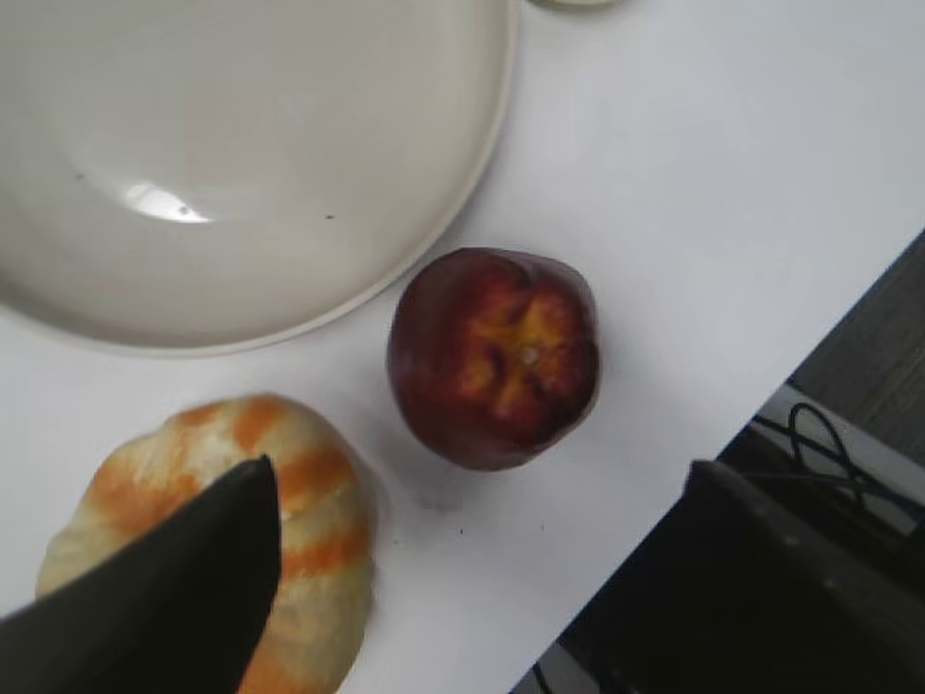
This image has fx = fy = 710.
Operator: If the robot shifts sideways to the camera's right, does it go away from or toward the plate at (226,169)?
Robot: away from
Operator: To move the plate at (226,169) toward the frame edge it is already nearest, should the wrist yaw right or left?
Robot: right
